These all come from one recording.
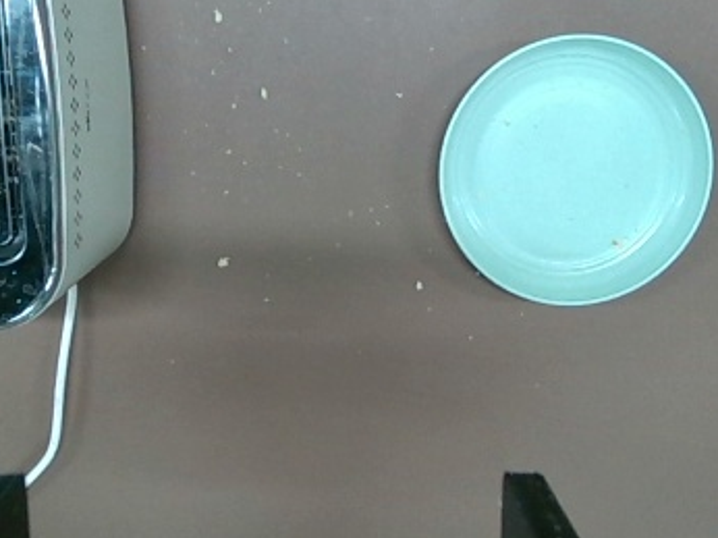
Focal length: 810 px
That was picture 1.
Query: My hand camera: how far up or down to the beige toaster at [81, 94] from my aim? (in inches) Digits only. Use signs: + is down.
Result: -3.5
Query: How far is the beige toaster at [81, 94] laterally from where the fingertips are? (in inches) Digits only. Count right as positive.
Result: -5.1
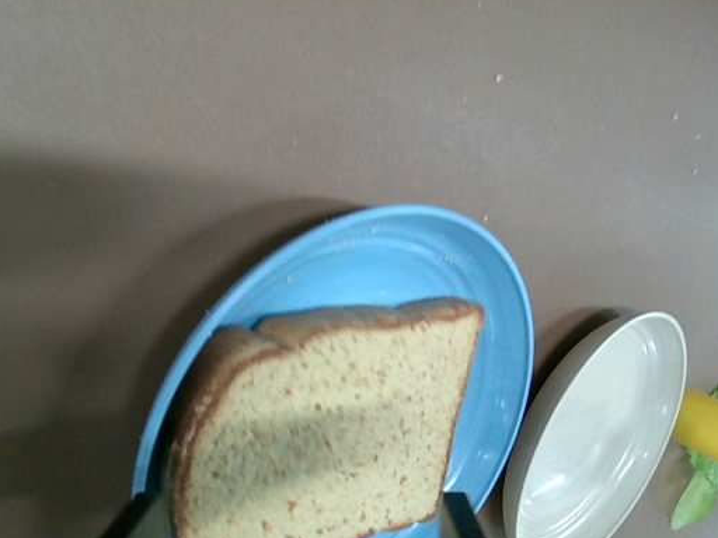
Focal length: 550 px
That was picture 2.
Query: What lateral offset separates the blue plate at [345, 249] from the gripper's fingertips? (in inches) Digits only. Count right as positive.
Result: +0.5
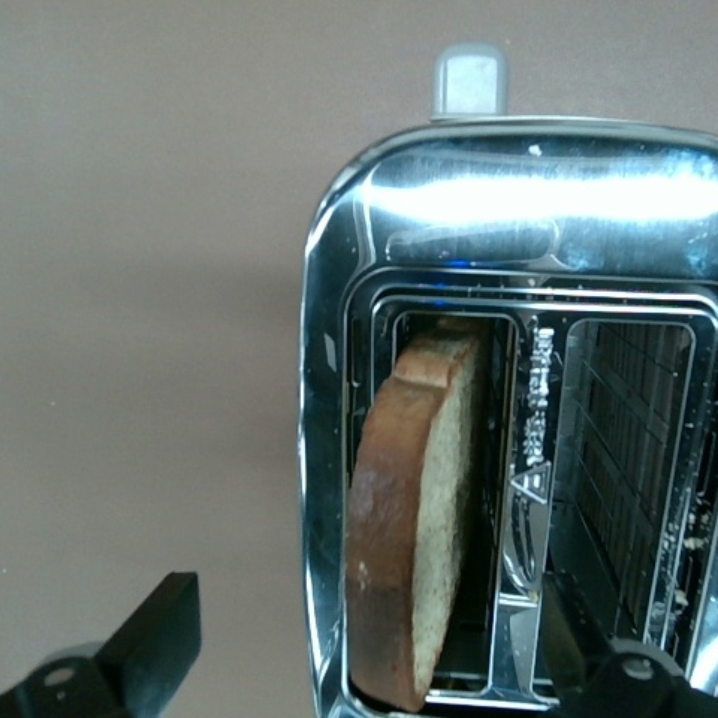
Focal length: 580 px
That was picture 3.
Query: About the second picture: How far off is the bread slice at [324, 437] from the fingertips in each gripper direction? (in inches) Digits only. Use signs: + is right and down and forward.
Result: [+0.2, -0.3, +1.8]
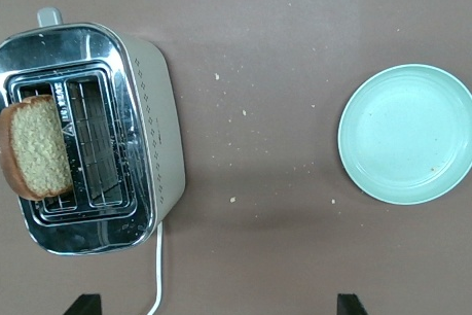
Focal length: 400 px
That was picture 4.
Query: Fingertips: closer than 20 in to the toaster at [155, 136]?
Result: Yep
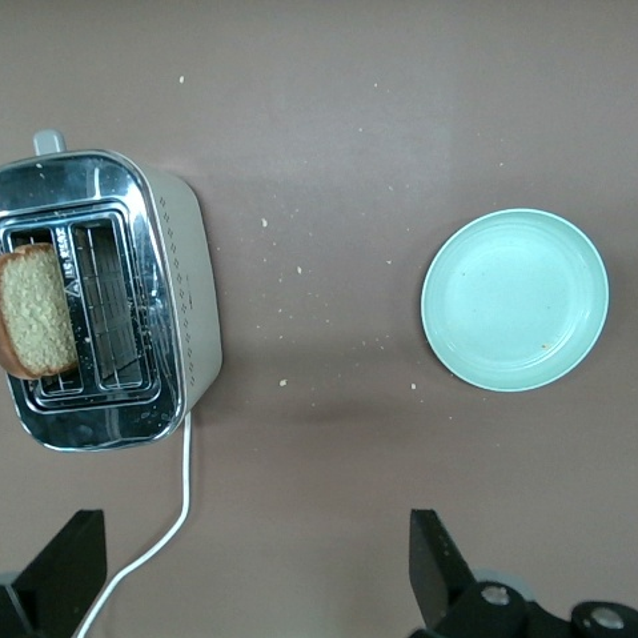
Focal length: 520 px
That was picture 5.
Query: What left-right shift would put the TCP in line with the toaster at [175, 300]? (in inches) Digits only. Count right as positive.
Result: -3.4
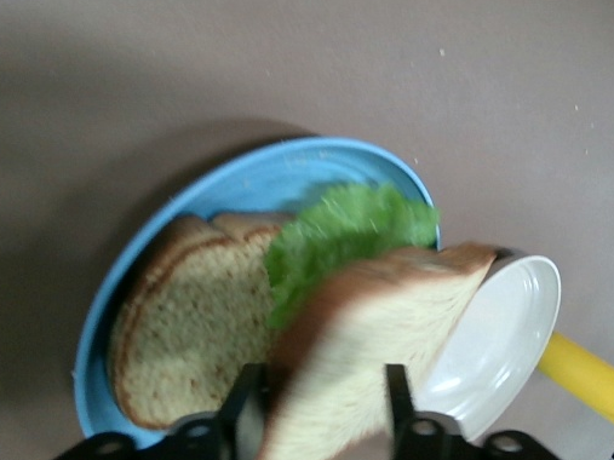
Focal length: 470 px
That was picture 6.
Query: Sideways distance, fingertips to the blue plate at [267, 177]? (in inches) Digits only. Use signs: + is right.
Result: -1.2
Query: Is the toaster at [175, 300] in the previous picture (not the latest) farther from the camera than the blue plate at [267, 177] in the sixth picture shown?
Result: Yep
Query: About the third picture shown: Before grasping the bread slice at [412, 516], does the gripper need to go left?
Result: Nope
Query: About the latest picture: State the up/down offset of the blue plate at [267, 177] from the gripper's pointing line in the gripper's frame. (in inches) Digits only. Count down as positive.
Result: -2.9
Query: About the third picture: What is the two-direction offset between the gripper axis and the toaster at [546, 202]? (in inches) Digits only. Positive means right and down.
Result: [+1.9, -4.2]
